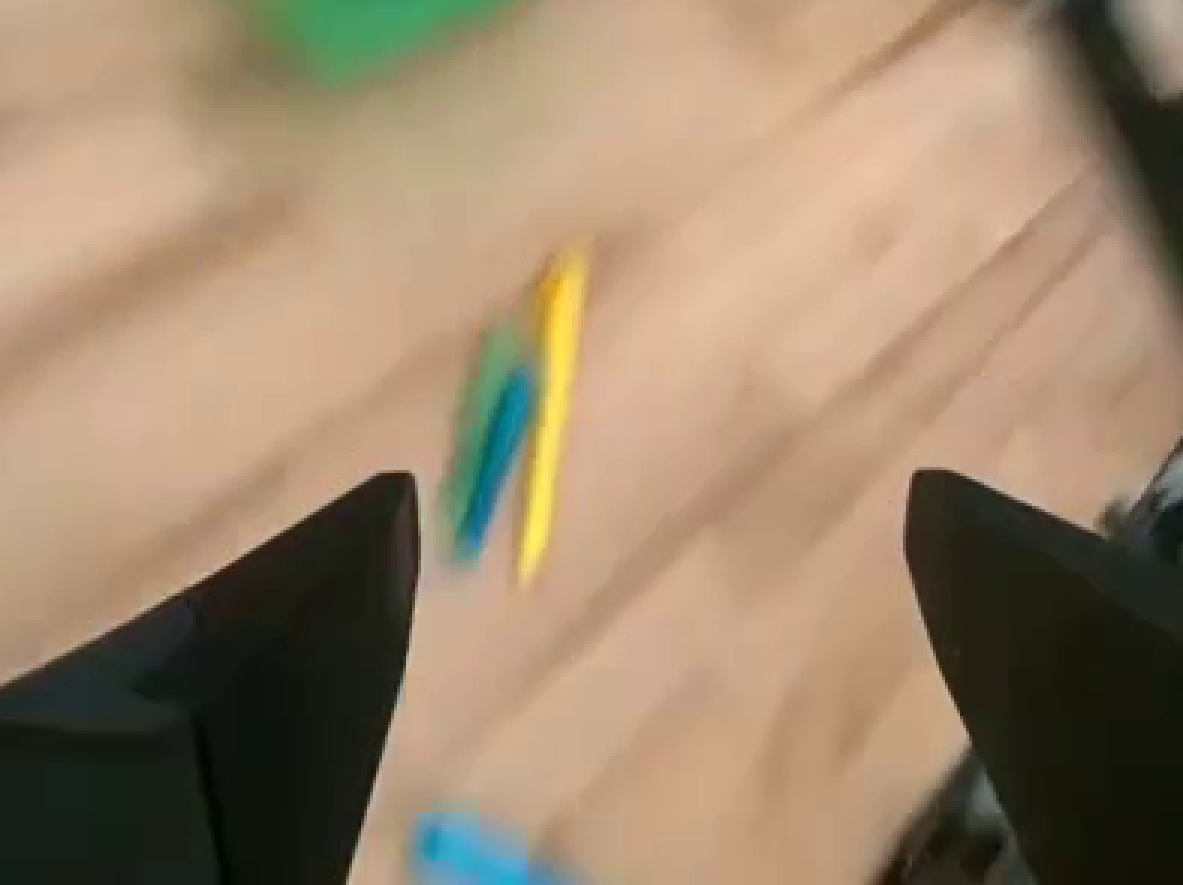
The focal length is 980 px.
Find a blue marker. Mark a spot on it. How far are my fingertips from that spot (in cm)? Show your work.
Where the fingertips would meet: at (673, 522), depth ≈ 11.0 cm
Blue marker: at (510, 419), depth ≈ 40.4 cm
Forward = object depth − fingertip depth = 40.4 − 11.0 = 29.4 cm
Right of the fingertips ≈ -4.0 cm
Down from the fingertips ≈ 0.9 cm
Straight-line distance = √(forward² + right² + down²) = √(29.4² + (-4.0)² + 0.9²) = 29.7 cm
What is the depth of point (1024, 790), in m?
0.08
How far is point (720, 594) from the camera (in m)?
0.46
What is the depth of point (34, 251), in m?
0.33
